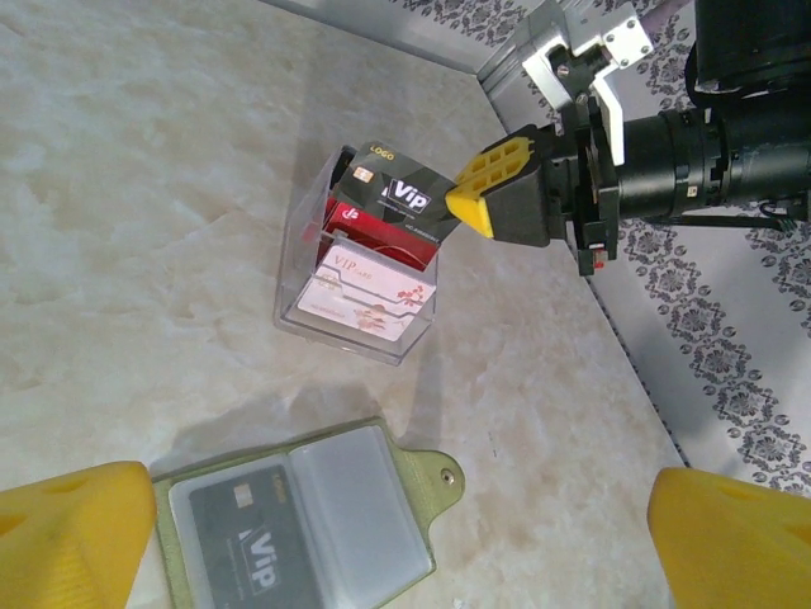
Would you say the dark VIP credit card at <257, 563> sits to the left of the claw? yes
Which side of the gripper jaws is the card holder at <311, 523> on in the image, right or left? left
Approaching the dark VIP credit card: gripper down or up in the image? down
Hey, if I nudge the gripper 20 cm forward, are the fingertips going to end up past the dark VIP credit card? yes
